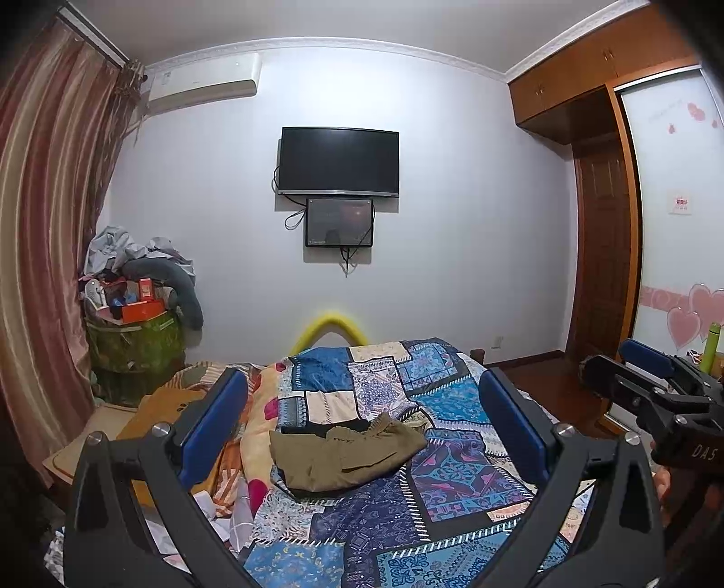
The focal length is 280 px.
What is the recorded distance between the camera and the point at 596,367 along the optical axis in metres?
1.45

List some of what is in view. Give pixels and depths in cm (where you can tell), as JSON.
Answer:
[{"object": "blue patchwork bedspread", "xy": [452, 487], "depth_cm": 38.2}, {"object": "TV", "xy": [338, 163], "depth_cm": 155.2}, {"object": "wardrobe", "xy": [670, 217]}]

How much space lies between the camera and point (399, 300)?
5.999 feet

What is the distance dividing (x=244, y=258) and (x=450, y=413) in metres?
1.47

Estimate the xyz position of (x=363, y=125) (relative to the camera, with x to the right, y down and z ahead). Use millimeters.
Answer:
(-1, -1089, 1594)

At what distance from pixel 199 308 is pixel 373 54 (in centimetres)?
216.3

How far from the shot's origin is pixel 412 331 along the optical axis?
188.2 centimetres

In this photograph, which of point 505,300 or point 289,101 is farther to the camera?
point 505,300

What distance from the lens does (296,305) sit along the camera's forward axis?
5.633ft

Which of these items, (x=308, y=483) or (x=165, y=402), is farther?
(x=165, y=402)

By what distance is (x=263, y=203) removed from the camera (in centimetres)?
158.5

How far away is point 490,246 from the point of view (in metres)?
1.89

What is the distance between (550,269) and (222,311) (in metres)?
2.60

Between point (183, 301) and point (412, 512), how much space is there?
1649 millimetres

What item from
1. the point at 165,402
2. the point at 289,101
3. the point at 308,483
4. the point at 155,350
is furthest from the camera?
the point at 289,101

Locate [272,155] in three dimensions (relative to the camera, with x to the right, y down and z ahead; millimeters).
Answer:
(-578, -858, 1542)

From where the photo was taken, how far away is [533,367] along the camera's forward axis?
206.9 centimetres

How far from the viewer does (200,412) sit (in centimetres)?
8.4
